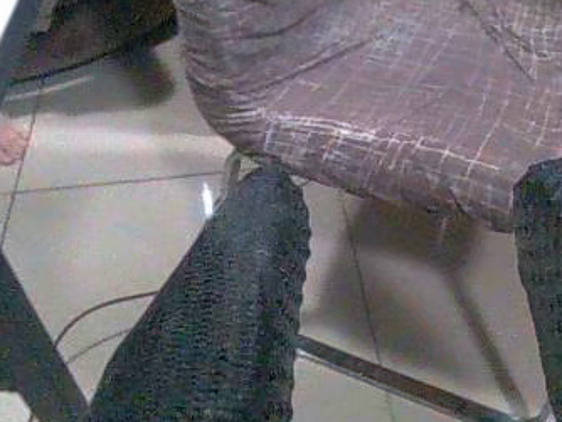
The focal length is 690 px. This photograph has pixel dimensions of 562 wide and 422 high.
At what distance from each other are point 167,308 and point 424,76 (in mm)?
656

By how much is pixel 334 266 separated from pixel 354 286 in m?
0.045

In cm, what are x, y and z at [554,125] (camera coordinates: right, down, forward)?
(26.0, -8.1, 62.9)

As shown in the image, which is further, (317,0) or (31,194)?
(31,194)

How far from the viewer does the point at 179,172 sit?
1163mm

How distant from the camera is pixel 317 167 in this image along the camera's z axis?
66.2 cm

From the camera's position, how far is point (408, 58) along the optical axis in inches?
28.14

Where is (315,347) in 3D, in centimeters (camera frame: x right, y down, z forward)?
(4.8, 18.0, 94.6)

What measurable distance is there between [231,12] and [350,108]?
0.474 feet

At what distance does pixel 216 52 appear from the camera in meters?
0.635

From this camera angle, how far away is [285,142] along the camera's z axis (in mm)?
663

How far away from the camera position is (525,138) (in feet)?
2.032

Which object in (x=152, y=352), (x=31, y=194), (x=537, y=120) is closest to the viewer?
(x=152, y=352)

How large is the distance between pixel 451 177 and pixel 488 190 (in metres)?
0.035

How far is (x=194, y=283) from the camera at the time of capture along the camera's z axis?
0.242 ft

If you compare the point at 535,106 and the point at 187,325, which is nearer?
the point at 187,325

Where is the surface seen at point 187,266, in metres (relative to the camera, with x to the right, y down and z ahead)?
(-0.010, 0.006, 0.077)

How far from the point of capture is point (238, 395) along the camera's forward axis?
63 mm

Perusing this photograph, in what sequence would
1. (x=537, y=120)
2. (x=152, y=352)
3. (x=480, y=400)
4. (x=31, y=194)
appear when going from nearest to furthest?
(x=152, y=352) < (x=537, y=120) < (x=480, y=400) < (x=31, y=194)

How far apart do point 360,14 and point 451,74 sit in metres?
0.144

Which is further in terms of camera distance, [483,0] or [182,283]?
[483,0]

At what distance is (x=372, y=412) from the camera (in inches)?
34.99

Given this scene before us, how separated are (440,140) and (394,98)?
0.241 ft
